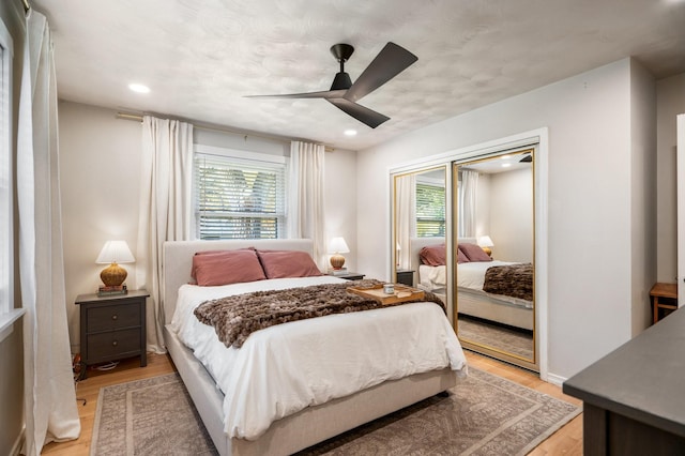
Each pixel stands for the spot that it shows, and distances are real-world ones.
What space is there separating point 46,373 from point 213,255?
173 centimetres

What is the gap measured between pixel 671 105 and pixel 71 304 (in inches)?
222

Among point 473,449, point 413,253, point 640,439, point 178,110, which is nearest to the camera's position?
point 640,439

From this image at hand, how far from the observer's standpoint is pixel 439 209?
3.91m

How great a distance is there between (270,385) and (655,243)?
3217 mm

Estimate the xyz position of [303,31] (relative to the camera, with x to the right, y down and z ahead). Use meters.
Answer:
(-0.25, -1.25, 2.12)

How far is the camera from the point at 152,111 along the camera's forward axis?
3.54 m

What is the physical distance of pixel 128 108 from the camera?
3.44 meters

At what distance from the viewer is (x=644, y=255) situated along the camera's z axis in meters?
2.58

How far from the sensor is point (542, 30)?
2115 millimetres

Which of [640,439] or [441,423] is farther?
[441,423]

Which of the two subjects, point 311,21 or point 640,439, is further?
point 311,21

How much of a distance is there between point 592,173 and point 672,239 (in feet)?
2.94

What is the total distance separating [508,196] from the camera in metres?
3.28

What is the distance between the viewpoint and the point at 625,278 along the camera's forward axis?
2.42 meters

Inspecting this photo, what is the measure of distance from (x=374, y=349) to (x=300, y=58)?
6.88 feet

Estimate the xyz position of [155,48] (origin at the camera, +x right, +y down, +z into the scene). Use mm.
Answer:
(-1298, -1246, 2322)

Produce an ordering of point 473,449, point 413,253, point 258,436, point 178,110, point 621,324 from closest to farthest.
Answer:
point 258,436
point 473,449
point 621,324
point 178,110
point 413,253

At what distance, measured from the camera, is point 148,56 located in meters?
2.42

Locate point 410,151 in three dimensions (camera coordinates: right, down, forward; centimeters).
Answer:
(87, -98, 426)

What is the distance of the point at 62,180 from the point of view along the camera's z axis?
127 inches

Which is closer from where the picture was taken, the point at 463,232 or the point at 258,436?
the point at 258,436

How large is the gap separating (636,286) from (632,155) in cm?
96
